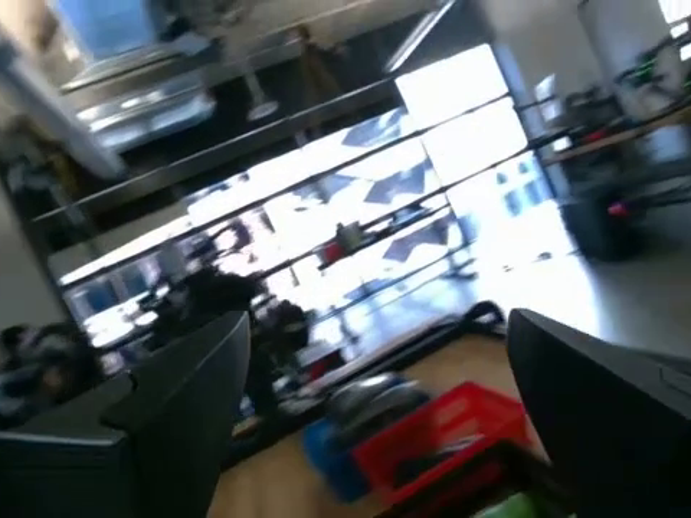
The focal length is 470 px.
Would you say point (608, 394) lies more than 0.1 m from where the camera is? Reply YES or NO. NO
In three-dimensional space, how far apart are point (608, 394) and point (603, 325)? about 2.62 m
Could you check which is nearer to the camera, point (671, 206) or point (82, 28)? point (82, 28)
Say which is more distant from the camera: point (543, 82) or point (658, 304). point (543, 82)
